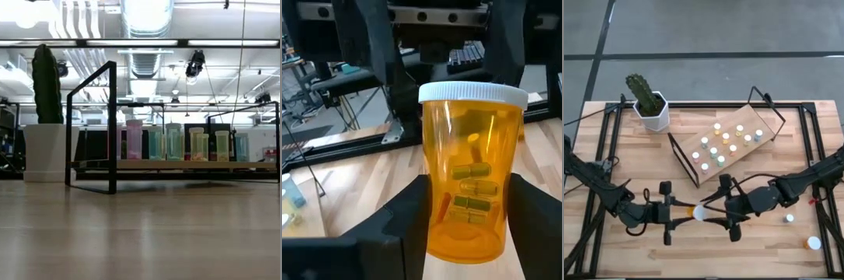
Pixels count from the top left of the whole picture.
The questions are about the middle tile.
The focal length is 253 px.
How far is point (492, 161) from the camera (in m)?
0.09
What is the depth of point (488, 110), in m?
0.09
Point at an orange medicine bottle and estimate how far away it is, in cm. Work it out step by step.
Location: (472, 183)
Edge pixels: (473, 83), (473, 263)
Size in the image = 263 − 83 = 180 px
Real size ≈ 6.8 cm
Distance from the camera = focal length × real size ÷ size in the image = 253 × 6.8 ÷ 180 = 9.6 cm
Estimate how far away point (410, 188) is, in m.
0.09
